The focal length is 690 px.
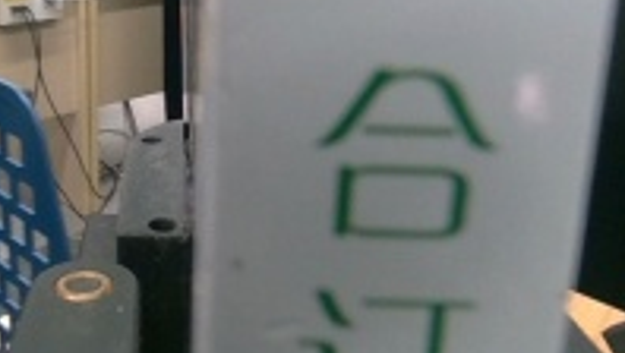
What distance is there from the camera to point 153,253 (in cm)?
8.4

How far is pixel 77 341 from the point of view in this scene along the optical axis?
0.211 feet

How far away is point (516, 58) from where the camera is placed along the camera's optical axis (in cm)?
4.3

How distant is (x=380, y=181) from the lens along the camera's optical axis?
44 millimetres

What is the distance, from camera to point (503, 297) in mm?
48

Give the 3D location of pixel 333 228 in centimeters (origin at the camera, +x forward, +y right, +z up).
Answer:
(4.5, 0.1, -0.3)

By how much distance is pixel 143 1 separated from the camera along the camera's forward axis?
175.7cm

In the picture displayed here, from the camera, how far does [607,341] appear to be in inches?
21.61

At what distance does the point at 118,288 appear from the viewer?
0.243 feet

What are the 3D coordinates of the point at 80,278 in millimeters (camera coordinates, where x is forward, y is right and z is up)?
(76, -27, -12)

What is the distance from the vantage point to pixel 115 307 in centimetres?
7.1

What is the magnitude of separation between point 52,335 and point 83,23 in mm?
1709

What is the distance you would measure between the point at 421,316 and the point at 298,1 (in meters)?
0.022

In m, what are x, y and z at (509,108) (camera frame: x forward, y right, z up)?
(0.044, 0.012, 0.004)

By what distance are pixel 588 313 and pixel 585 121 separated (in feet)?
2.170
